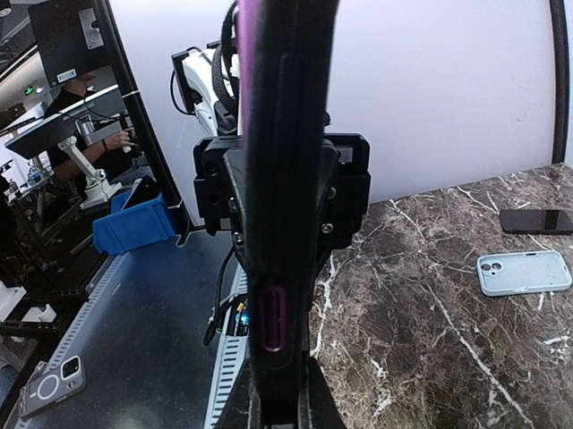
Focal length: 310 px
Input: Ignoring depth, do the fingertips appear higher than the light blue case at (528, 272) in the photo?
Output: no
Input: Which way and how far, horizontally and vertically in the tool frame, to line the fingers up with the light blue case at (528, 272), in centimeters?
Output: right: 36.9 cm, down: 13.7 cm
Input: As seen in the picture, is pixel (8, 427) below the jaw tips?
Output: yes
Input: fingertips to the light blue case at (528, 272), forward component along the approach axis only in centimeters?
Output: 21.3 cm
